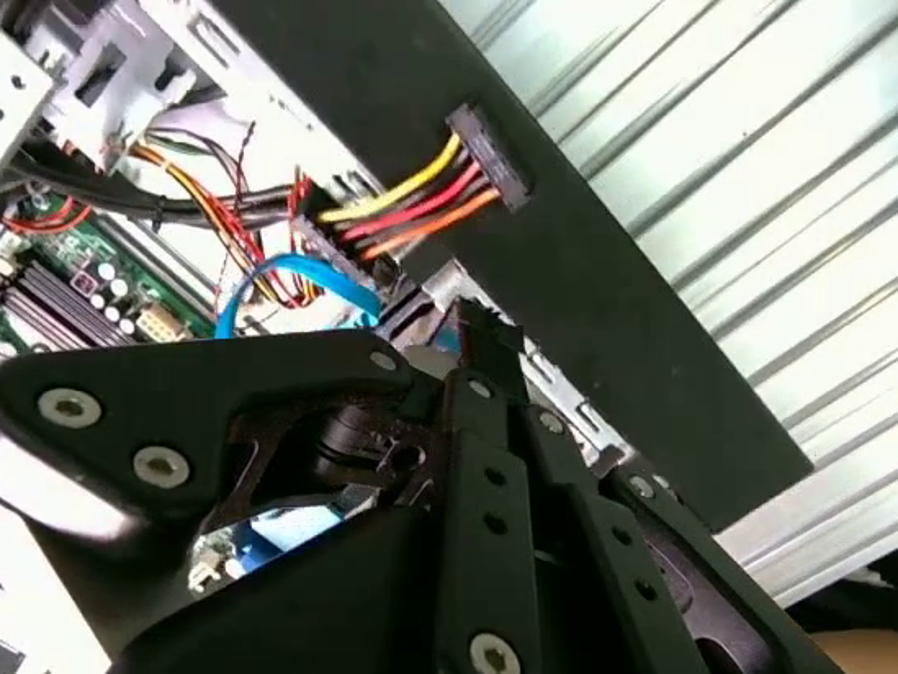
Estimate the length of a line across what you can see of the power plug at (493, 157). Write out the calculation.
Real span ≈ 2.4 cm
Endpoints: (459, 109), (524, 201)
Span in the image = sqrt((524 - 459)^2 + (201 - 109)^2) = 113 px
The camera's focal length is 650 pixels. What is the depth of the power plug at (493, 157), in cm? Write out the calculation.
Depth = focal length * real span / span in the image = 650 * 2.4 / 113 = 13.8 cm
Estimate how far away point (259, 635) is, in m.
0.063
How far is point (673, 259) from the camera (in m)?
0.342
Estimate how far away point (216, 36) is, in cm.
14.4
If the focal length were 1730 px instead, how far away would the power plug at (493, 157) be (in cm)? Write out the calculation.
Depth = focal length * real span / span in the image = 1730 * 2.4 / 113 = 36.7 cm
